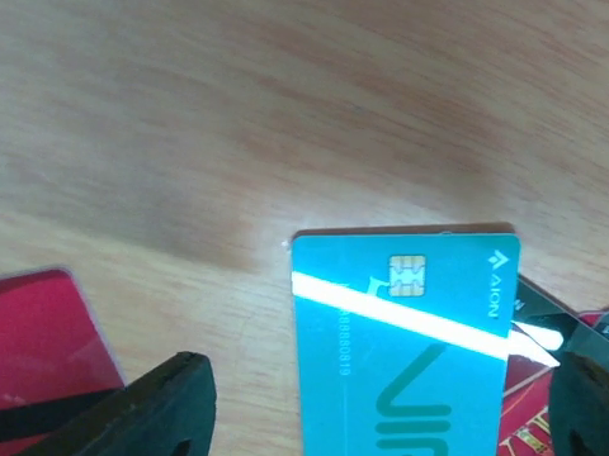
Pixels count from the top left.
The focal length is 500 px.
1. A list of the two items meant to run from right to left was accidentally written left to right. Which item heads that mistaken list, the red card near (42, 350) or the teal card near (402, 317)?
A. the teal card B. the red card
B
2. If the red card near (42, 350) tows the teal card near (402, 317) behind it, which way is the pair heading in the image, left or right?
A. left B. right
A
